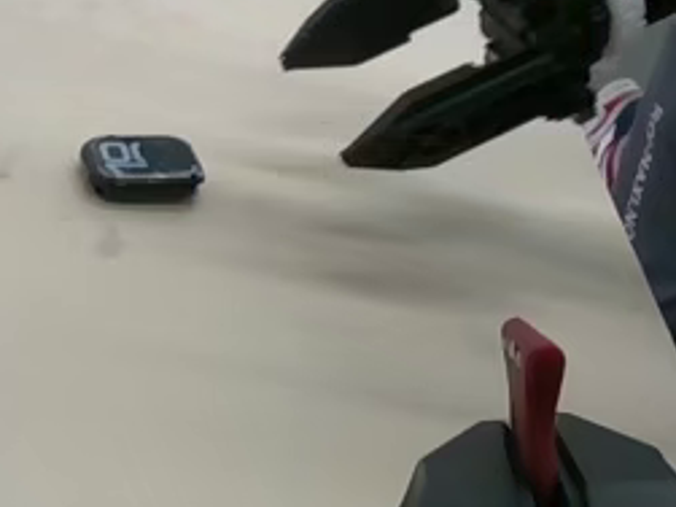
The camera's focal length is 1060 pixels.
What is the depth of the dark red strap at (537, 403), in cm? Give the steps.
Physical span ~ 1.3 cm
Edge pixels: (531, 328), (546, 494)
Span in pixels = sqrt((546 - 531)**2 + (494 - 328)**2) = 167 px
Distance from the camera = focal length * physical span / span in pixels = 1060 * 1.3 / 167 = 8.3 cm
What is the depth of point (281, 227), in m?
0.376
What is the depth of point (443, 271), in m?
0.383
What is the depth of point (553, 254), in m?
0.419
